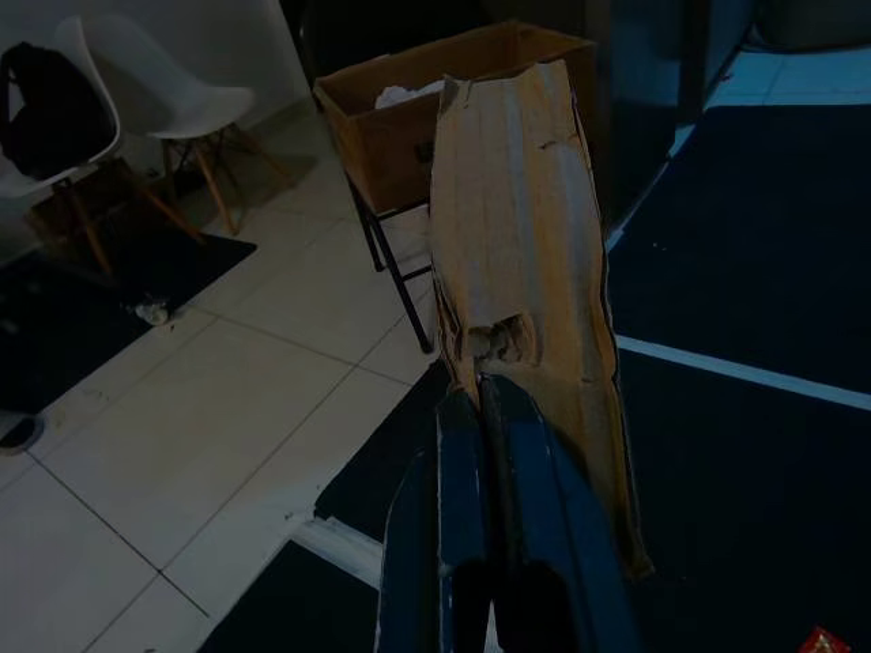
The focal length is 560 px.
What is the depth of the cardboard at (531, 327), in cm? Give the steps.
Real size ≈ 3.9 cm
Endpoints: (441, 340), (609, 316)
Apparent size = √((609 − 441)² + (340 − 316)²) = 170 px
Depth = focal length × real size / apparent size = 560 × 3.9 / 170 = 12.8 cm
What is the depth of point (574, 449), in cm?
10.7
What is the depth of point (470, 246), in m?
0.132
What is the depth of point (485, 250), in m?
0.130
